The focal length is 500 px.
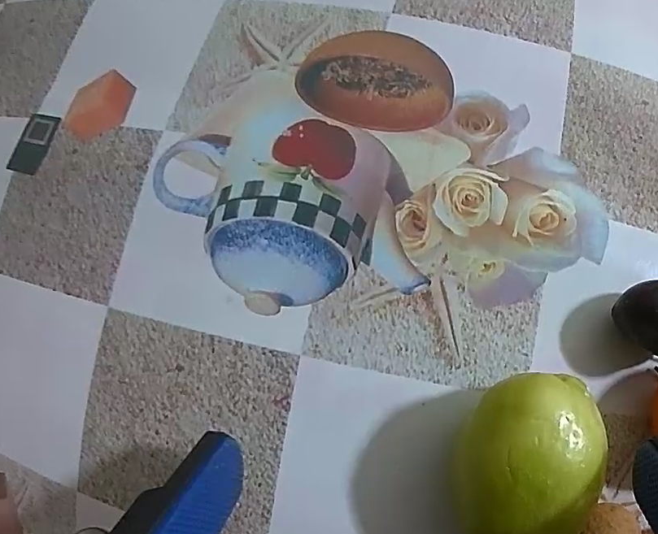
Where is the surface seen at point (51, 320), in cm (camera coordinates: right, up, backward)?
(-9.5, -1.6, -15.0)

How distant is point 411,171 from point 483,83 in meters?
0.041

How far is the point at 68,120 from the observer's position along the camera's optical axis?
16.7 centimetres

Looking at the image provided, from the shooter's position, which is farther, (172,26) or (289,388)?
(172,26)

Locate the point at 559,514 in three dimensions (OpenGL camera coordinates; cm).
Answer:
(4.9, -5.6, -9.2)

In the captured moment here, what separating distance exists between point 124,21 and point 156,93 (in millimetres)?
46

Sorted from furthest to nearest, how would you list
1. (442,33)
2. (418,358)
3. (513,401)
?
(442,33), (418,358), (513,401)

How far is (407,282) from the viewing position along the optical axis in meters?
0.141

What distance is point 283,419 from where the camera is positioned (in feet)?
0.444

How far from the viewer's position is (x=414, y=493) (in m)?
0.127

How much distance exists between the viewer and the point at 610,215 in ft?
0.455

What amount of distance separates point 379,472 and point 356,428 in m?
0.014

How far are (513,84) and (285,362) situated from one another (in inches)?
4.52

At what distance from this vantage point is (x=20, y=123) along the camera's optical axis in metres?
0.170

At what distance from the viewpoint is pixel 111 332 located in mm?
146

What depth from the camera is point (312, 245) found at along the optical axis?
146mm

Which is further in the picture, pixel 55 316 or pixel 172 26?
pixel 172 26

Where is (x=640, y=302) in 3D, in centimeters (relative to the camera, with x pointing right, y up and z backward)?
(8.3, -0.9, -11.5)

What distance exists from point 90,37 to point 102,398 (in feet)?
0.460

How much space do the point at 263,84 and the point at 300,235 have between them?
0.056 metres

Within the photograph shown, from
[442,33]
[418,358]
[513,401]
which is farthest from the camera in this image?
[442,33]

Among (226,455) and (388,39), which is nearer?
(226,455)

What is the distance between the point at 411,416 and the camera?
5.20 inches
